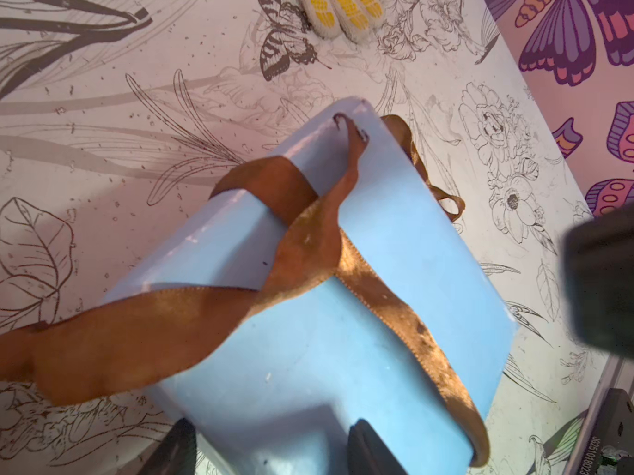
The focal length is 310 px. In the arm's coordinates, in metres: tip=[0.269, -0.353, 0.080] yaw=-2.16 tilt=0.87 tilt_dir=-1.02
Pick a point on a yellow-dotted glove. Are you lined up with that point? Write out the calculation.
Yellow-dotted glove: pixel (351, 9)
Where the gripper would land, going straight down: (274, 436)
Error right in the image ≈ 0.101 m
Error up in the image ≈ 0.296 m
Image right, in the arm's axes = (cos(yaw), sin(yaw)) = (cos(-2.16), sin(-2.16)) = (-0.556, -0.831)
Image up, in the arm's axes = (-sin(yaw), cos(yaw)) = (0.831, -0.556)
Move = error right * image right + error up * image up = 0.101 * (-0.556, -0.831) + 0.296 * (0.831, -0.556) = (0.190, -0.249) m
Goal = tip + move = (0.269, -0.353) + (0.190, -0.249) = (0.459, -0.602) m
Distance to move = sqrt(0.190^2 + (-0.249)^2) = 0.313 m
Lined up (within 0.02 m)? 0.313 >= 0.02, so no
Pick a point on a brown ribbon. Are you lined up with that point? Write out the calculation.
Brown ribbon: pixel (142, 338)
Where the gripper would land, going straight down: (274, 436)
Error right in the image ≈ -0.041 m
Error up in the image ≈ 0.025 m
Image right, in the arm's axes = (cos(yaw), sin(yaw)) = (cos(-2.16), sin(-2.16)) = (-0.556, -0.831)
Image up, in the arm's axes = (-sin(yaw), cos(yaw)) = (0.831, -0.556)
Move = error right * image right + error up * image up = -0.041 * (-0.556, -0.831) + 0.025 * (0.831, -0.556) = (0.044, 0.020) m
Goal = tip + move = (0.269, -0.353) + (0.044, 0.020) = (0.313, -0.333) m
Distance to move = sqrt(0.044^2 + 0.020^2) = 0.048 m
Lined up (within 0.02 m)? 0.048 >= 0.02, so no
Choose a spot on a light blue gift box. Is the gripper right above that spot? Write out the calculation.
Light blue gift box: pixel (311, 369)
Where the gripper would land, going straight down: (274, 436)
Error right in the image ≈ 0.007 m
Error up in the image ≈ 0.019 m
Image right, in the arm's axes = (cos(yaw), sin(yaw)) = (cos(-2.16), sin(-2.16)) = (-0.556, -0.831)
Image up, in the arm's axes = (-sin(yaw), cos(yaw)) = (0.831, -0.556)
Move = error right * image right + error up * image up = 0.007 * (-0.556, -0.831) + 0.019 * (0.831, -0.556) = (0.012, -0.016) m
Goal = tip + move = (0.269, -0.353) + (0.012, -0.016) = (0.281, -0.369) m
Distance to move = sqrt(0.012^2 + (-0.016)^2) = 0.02000 m
Lined up (within 0.02 m)? 0.02000 >= 0.02, so no
